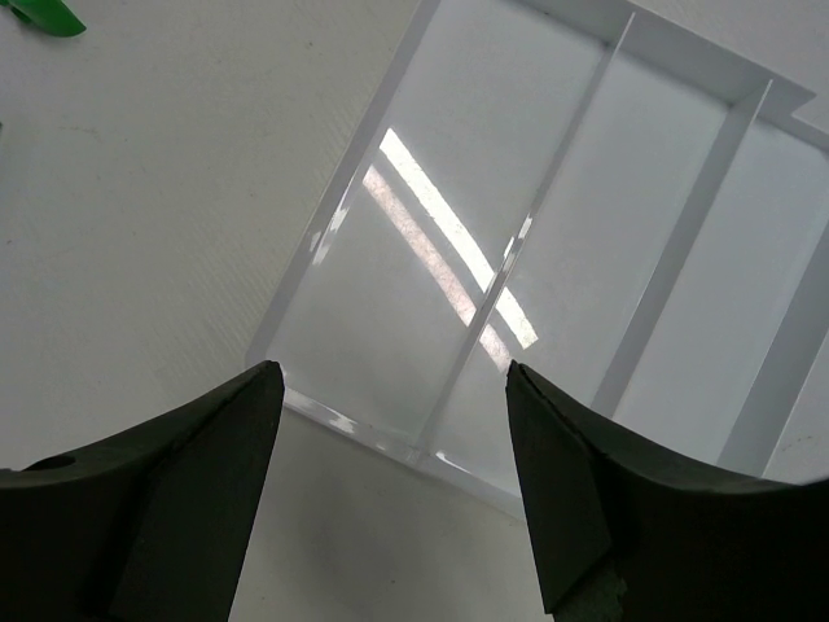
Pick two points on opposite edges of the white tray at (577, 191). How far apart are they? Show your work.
Real size ≈ 27.4 cm
Edges: (494, 503), (714, 45)
Size in pixels = √((714 - 494)² + (503 - 45)²) = 508 px
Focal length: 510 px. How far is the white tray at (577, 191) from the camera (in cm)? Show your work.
Distance = focal length · real size / size in pixels = 510 · 27.4 / 508 = 27.5 cm
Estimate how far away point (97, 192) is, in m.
0.29
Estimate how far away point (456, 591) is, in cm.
28.6
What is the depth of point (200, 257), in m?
0.29
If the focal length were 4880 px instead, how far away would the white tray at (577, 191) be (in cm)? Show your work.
Distance = focal length · real size / size in pixels = 4880 · 27.4 / 508 = 263.2 cm
